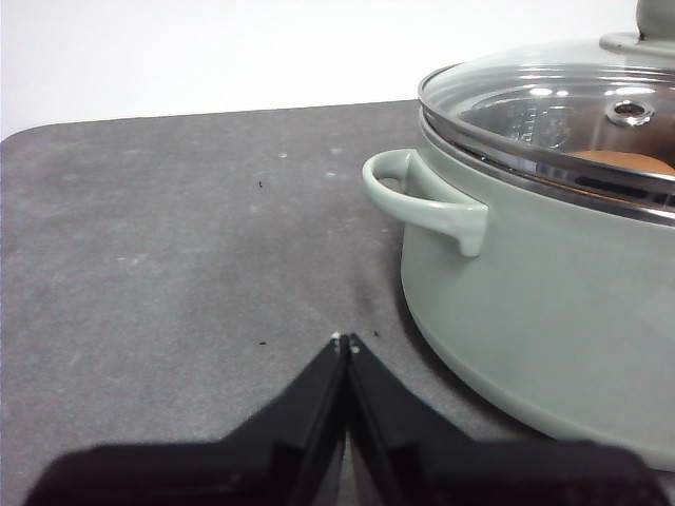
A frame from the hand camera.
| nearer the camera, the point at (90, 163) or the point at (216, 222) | The point at (216, 222) |
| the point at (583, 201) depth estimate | 16.7 centimetres |
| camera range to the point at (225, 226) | 43.1 centimetres |
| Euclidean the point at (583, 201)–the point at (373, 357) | 10.2 centimetres |
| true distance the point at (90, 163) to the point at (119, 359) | 36.0 centimetres |
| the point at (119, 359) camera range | 29.2 centimetres |
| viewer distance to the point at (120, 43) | 66.0 centimetres |
